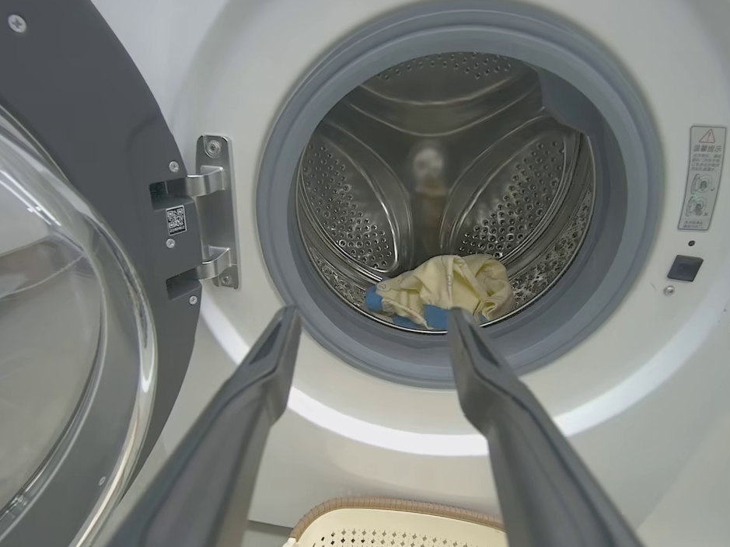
Prompt: What's the distance from my viewpoint to the point at (30, 126), in centimeters? A rough figure will do. Return JSON.
Response: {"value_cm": 18}

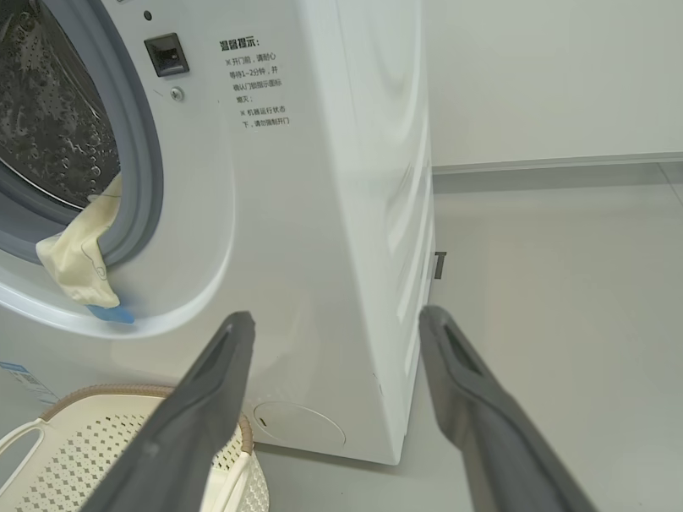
Prompt: What's the distance from my viewpoint to the point at (514, 487), in centimeters? A rough figure will do. Return JSON.
Response: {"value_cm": 6}

